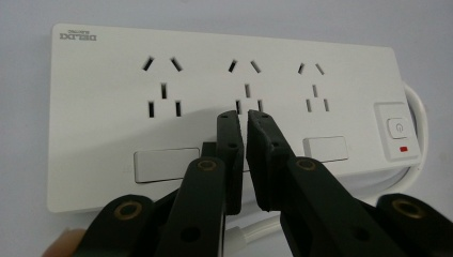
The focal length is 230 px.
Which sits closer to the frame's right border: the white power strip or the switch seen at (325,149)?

the switch

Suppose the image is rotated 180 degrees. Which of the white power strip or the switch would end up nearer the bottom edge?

the white power strip

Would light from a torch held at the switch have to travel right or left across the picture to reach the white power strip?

left

